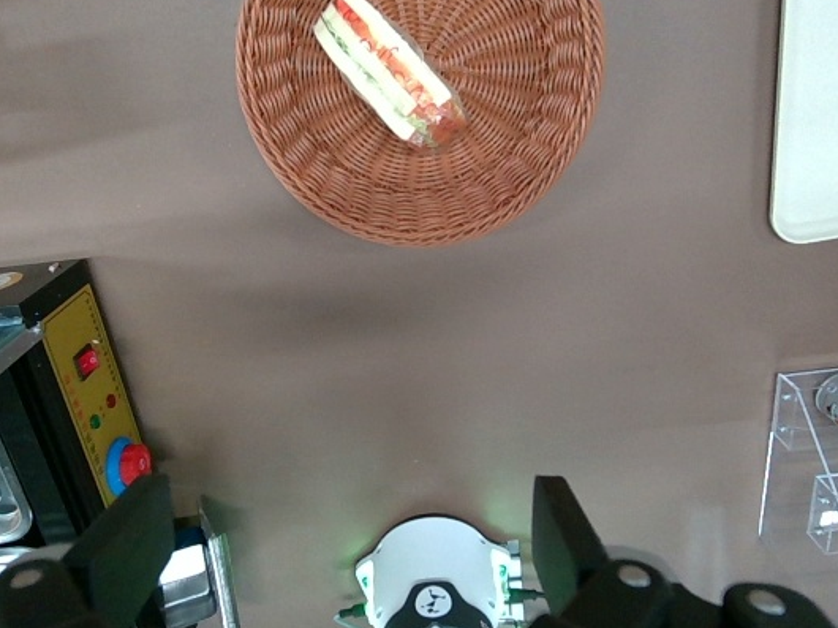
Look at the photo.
object width the sandwich = 5.1 cm
the black control box camera range = 58.1 cm
longest side of the sandwich = 15.1 cm
measured depth of the sandwich = 44.8 cm
the reddish-brown wicker basket z distance from camera = 54.4 cm
